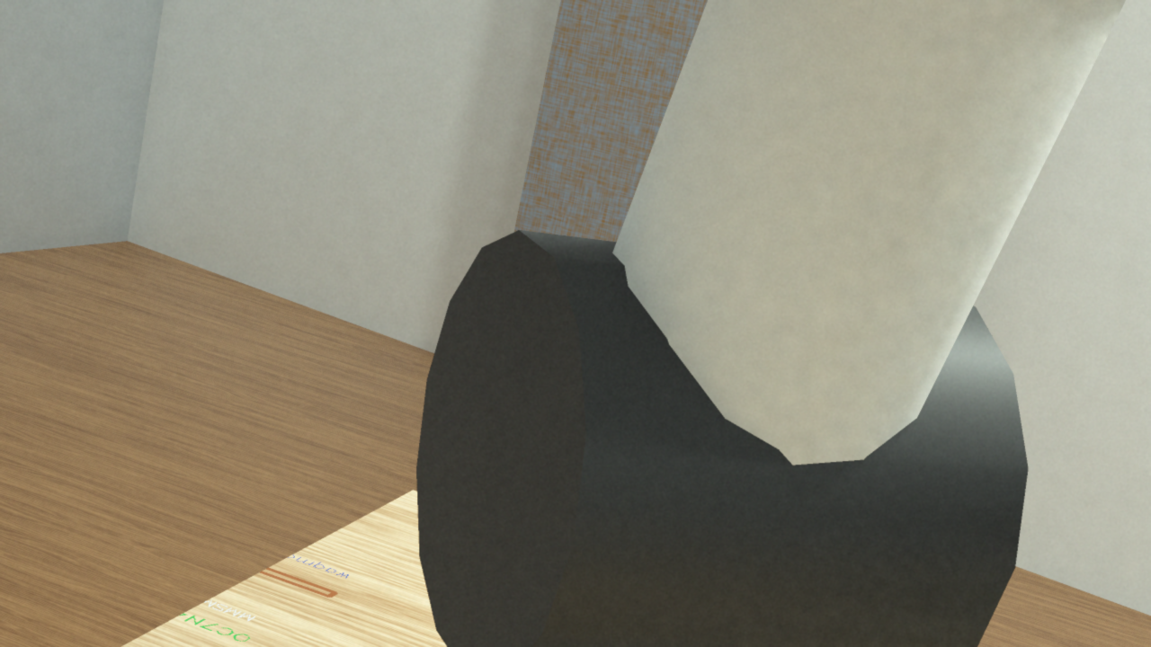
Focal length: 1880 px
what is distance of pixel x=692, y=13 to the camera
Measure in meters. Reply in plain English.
The range from the camera to pixel x=692, y=13 is 3.60 meters.
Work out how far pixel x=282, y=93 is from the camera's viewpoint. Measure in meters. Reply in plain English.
Judging by eye, pixel x=282, y=93 is 4.39 meters from the camera.
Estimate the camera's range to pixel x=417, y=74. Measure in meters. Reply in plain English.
The depth of pixel x=417, y=74 is 4.20 meters.
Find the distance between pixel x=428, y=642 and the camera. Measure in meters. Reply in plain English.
The depth at pixel x=428, y=642 is 0.78 meters.
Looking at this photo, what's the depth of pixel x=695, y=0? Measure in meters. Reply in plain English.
Pixel x=695, y=0 sits 3.59 meters from the camera.
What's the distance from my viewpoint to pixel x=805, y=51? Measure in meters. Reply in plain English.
Looking through the camera, pixel x=805, y=51 is about 0.35 meters away.
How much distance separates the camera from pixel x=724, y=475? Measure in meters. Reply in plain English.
Looking through the camera, pixel x=724, y=475 is about 0.38 meters away.
